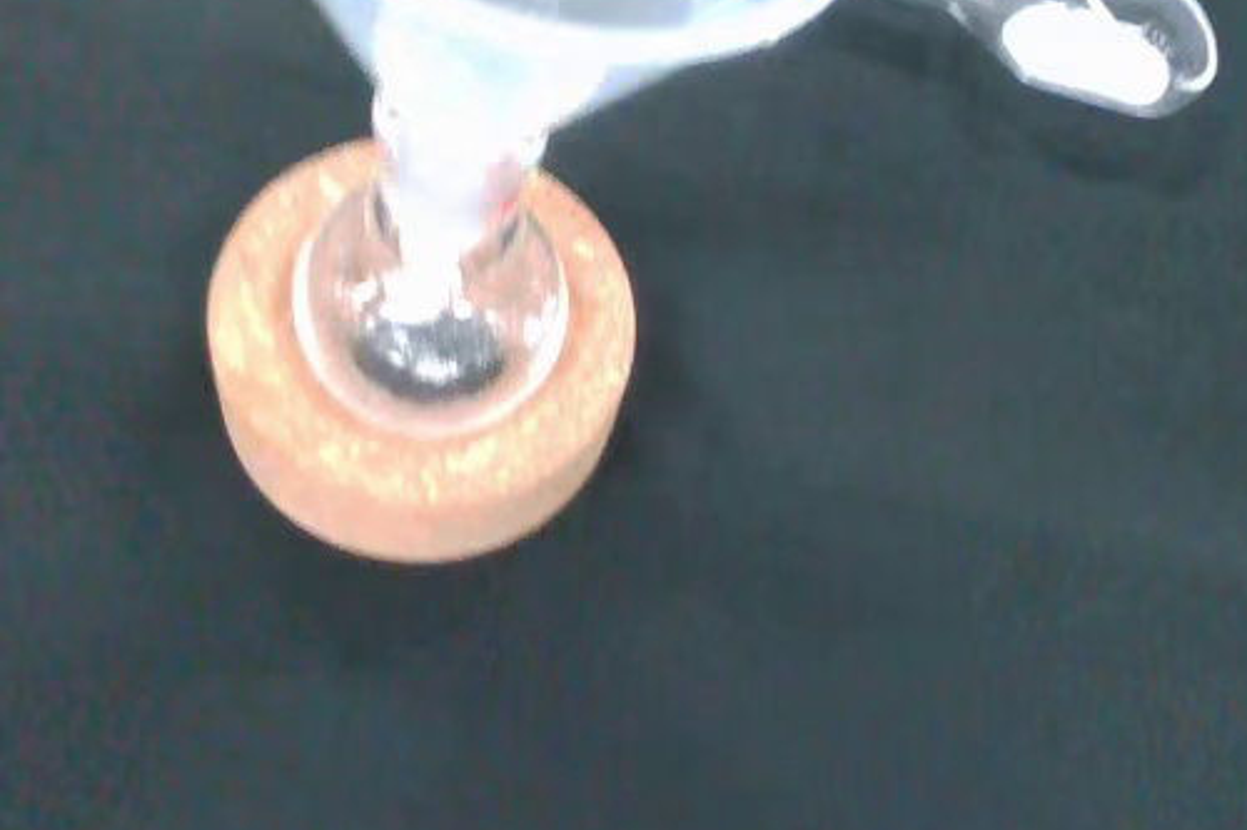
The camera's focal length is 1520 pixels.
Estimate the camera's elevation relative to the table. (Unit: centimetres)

30.0 cm

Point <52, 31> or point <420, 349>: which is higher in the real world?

Point <420, 349>

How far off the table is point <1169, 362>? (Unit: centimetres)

0.0 cm

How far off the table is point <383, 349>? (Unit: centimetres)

3.6 cm

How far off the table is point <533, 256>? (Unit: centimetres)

4.9 cm

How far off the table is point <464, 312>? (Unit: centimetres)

4.7 cm

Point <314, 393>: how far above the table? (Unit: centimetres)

3.0 cm

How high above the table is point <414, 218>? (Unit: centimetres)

7.4 cm

